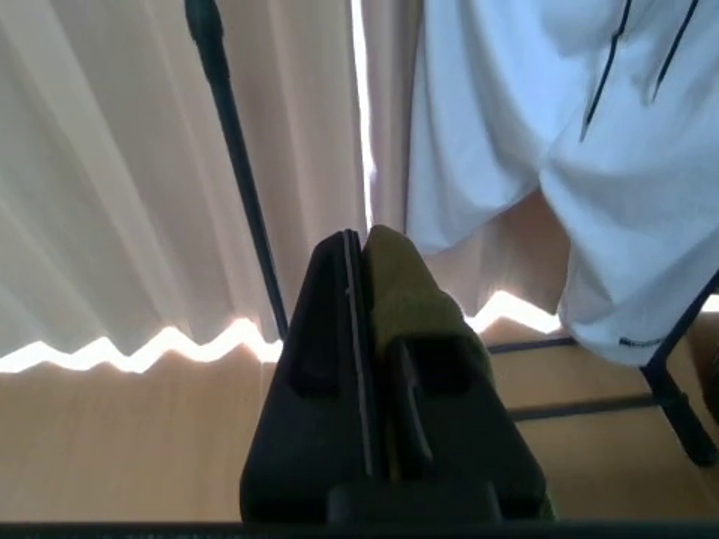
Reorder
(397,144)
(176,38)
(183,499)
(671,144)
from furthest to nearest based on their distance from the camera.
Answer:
(183,499), (397,144), (176,38), (671,144)

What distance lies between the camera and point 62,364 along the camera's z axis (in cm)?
126.8

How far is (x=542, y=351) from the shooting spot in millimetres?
1183

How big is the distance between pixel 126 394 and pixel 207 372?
0.689 ft

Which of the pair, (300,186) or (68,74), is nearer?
(68,74)

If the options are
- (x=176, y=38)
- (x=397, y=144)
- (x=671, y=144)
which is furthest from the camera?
(x=397, y=144)

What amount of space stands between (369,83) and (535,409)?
761 millimetres

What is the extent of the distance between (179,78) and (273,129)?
187mm

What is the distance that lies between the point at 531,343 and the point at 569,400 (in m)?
0.15

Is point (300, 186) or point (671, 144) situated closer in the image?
point (671, 144)

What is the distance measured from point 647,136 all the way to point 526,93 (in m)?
0.15

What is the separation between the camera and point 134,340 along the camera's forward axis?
1.25 meters

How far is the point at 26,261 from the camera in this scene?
3.260ft

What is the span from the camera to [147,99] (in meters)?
0.77

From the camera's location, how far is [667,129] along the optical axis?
0.54 metres

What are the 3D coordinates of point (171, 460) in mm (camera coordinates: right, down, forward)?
(-427, 432, 1083)

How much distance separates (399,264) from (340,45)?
2.256 feet

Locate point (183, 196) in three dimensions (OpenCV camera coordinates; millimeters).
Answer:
(-340, -140, 925)

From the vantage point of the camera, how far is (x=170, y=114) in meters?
0.81

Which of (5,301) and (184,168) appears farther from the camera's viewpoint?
(5,301)

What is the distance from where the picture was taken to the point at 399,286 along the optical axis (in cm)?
10.6

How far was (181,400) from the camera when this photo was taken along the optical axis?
118.8 cm

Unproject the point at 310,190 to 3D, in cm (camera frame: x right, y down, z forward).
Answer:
(-10.0, -15.6, 97.4)
